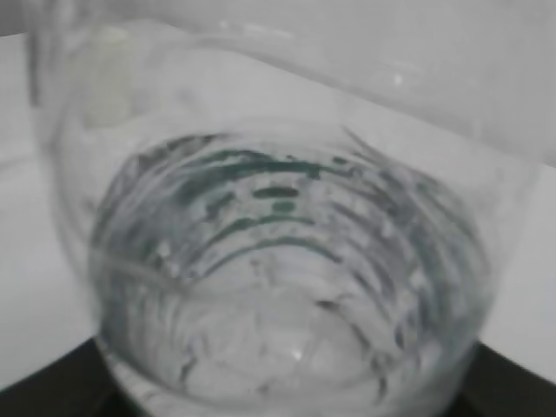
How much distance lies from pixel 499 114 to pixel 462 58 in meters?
0.072

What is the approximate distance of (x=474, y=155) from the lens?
0.435 meters

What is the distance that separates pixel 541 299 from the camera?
0.274m

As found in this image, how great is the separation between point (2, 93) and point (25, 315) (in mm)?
356

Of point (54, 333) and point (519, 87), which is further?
point (519, 87)

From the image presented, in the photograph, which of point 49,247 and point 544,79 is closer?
point 49,247

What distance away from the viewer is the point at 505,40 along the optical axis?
423mm

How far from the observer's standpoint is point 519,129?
453mm

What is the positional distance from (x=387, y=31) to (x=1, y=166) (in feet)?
1.397

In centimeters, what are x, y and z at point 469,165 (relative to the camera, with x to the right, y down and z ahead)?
(18.4, -2.7, 41.7)

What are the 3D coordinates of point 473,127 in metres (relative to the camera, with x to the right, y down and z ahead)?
(0.217, -0.074, 0.480)

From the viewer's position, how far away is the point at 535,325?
0.256m

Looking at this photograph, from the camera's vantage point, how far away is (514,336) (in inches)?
9.83

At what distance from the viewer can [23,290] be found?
0.270m

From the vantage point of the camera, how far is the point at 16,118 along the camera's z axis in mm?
450

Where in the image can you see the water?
(287, 296)

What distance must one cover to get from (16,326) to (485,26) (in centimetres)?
46.6
